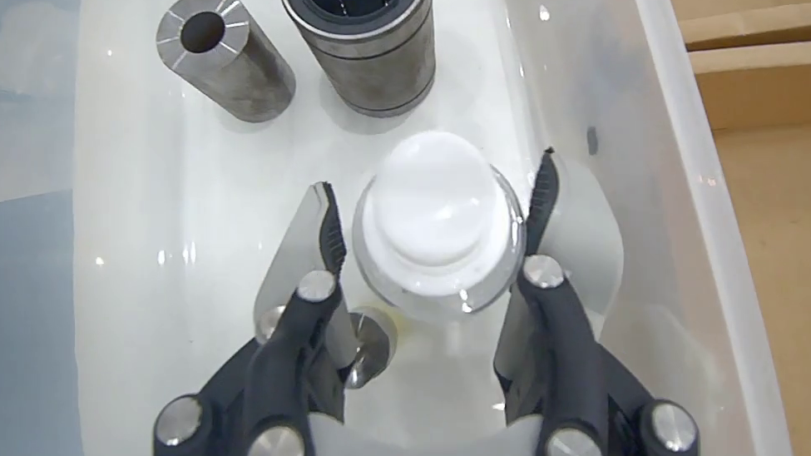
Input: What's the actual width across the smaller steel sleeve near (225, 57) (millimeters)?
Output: About 37 mm.
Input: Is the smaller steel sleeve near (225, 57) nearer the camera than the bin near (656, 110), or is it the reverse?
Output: Closer: the bin
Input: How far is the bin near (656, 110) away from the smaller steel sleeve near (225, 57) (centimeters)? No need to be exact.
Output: Close to 15 cm.
